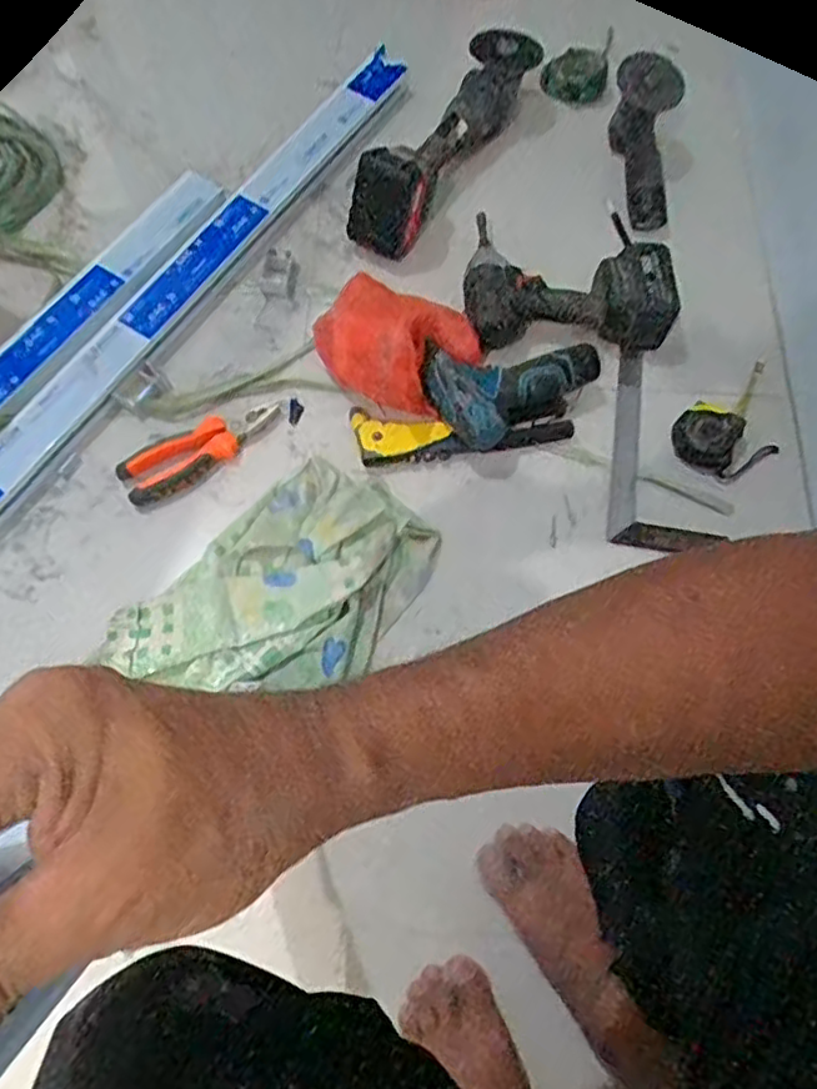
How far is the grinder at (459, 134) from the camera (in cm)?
97.3
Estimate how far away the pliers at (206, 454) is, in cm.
87.1
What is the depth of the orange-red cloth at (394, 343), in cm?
88.0
